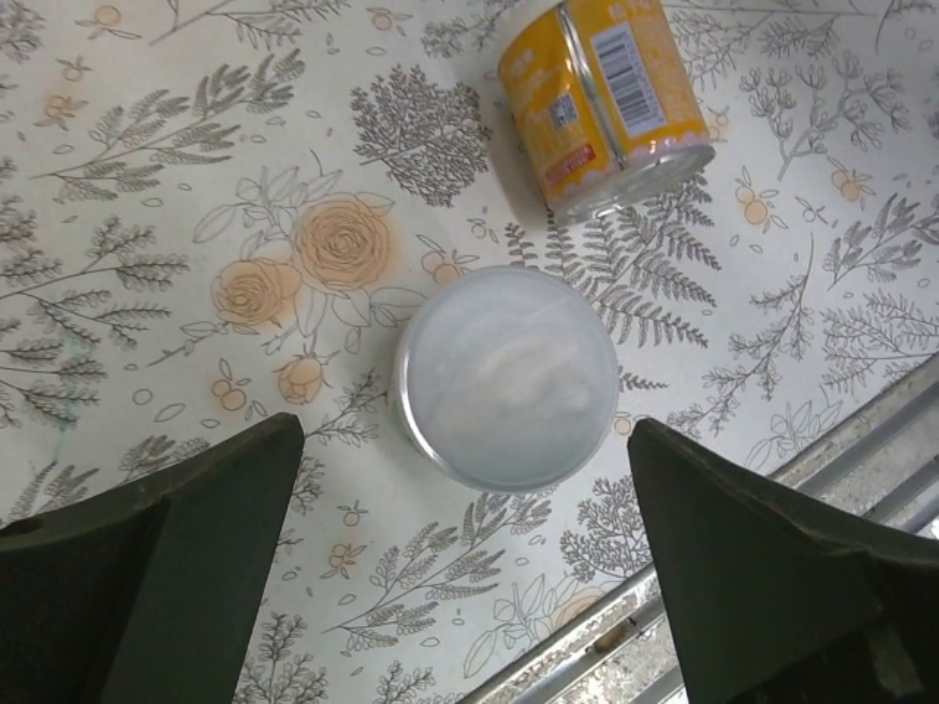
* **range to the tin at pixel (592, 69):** 0.197 metres.
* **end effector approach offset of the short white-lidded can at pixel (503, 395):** 0.018 metres.
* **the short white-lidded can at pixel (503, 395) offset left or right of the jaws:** Right 0.013 metres.
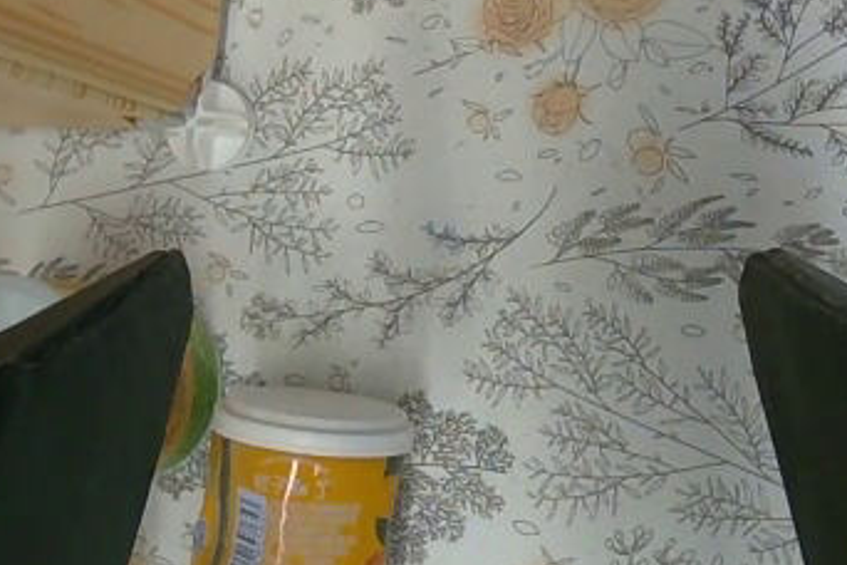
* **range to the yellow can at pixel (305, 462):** 0.290 metres.
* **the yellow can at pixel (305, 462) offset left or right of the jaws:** Left 0.049 metres.
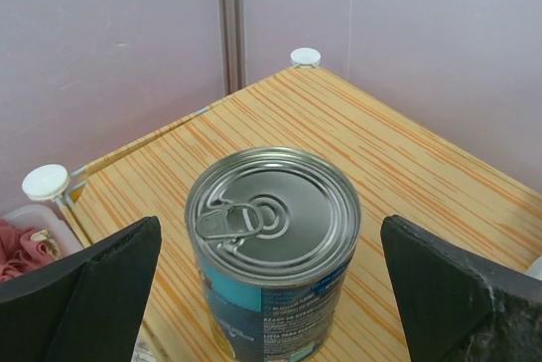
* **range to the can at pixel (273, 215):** 0.190 metres.
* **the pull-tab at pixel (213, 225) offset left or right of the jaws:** Left 0.027 metres.
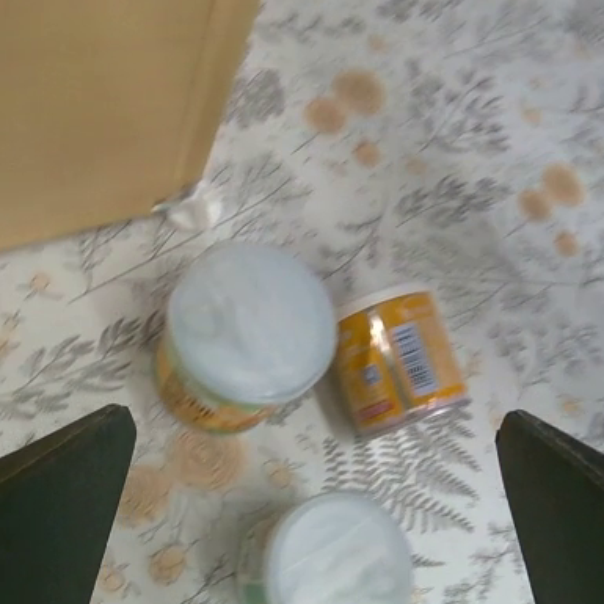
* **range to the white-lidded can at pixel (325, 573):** 0.260 metres.
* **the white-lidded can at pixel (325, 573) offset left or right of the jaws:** Right 0.004 metres.
